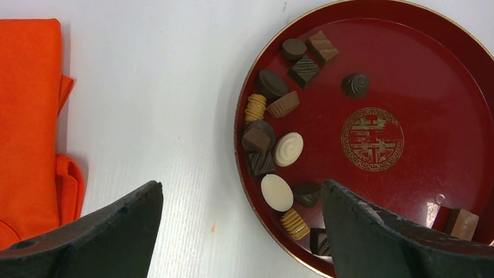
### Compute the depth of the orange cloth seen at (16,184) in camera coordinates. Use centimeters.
About 28.8 centimeters.

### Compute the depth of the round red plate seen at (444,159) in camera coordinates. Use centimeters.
About 32.3 centimeters.

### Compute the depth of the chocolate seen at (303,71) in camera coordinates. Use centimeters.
About 31.5 centimeters.

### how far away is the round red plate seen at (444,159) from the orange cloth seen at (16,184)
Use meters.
About 0.446 meters.

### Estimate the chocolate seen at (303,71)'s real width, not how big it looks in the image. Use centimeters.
About 2.9 centimeters.

